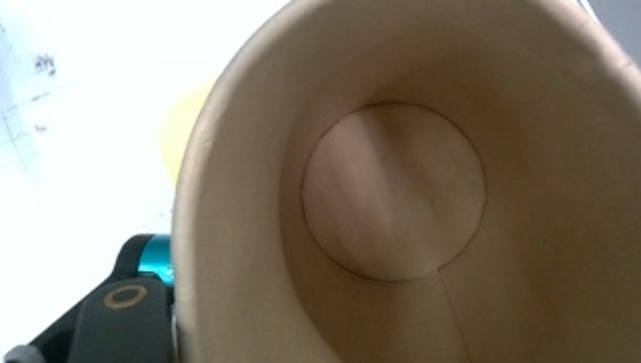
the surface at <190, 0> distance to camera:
38.8 cm
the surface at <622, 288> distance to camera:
6.9 cm
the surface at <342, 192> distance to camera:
16.3 cm
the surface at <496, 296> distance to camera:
11.9 cm
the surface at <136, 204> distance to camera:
36.3 cm
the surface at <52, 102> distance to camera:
37.8 cm
